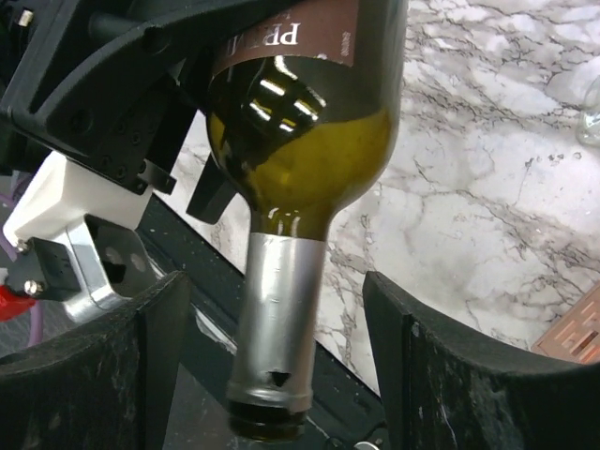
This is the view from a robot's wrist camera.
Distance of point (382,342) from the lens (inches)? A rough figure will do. about 5in
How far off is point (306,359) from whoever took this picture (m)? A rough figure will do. about 0.13m
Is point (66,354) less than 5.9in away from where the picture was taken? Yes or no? yes
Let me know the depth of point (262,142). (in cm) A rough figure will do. about 13cm
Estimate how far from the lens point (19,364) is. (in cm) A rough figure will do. about 7cm
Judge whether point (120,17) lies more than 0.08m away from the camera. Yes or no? yes
